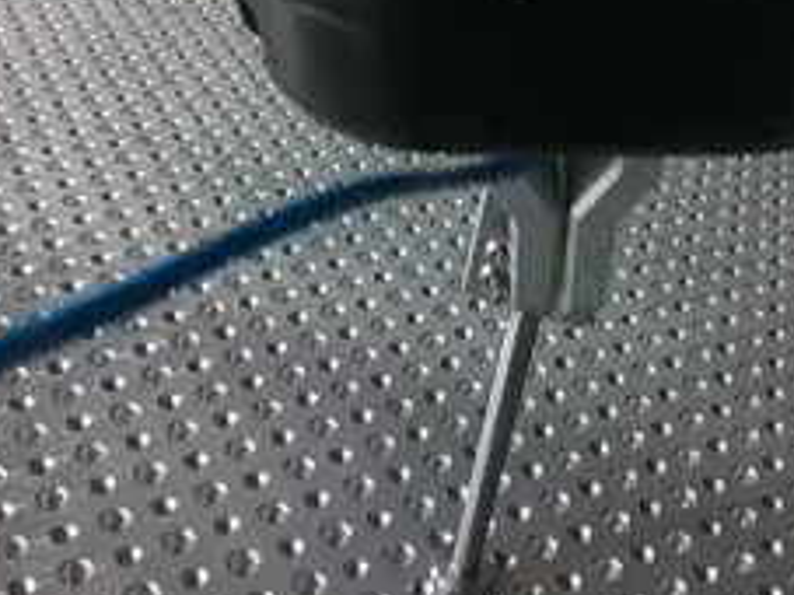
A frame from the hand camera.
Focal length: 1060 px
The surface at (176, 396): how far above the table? It's 0.000 m up.
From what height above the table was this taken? It's 0.250 m up.
